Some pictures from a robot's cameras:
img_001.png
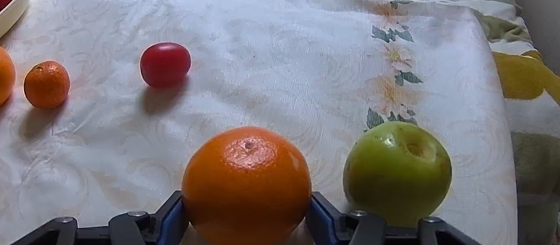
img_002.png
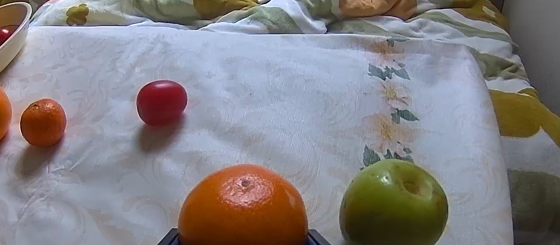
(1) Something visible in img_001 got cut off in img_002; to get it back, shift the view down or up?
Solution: down
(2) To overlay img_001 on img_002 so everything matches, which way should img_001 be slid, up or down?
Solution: down
